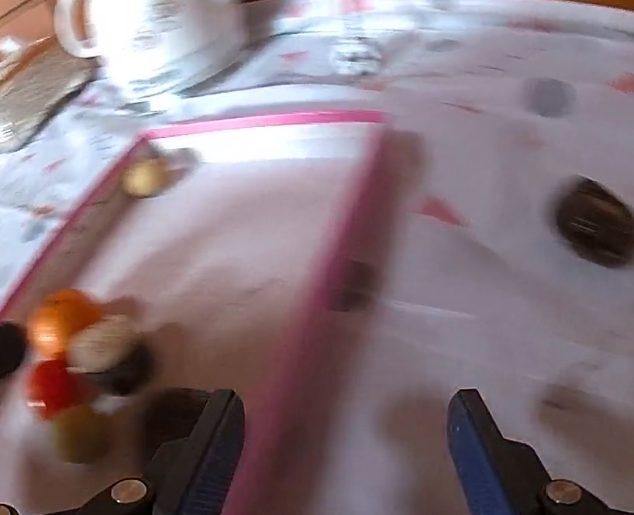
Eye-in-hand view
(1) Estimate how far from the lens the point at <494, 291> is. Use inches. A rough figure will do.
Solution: about 8 inches
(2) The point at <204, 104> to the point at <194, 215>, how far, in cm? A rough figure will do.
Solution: about 15 centimeters
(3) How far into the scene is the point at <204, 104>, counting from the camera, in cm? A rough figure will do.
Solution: about 39 centimeters
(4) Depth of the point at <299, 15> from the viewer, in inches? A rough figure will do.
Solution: about 18 inches
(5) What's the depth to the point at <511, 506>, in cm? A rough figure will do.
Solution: about 7 centimeters
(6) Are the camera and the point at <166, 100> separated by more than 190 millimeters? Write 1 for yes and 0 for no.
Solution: 1
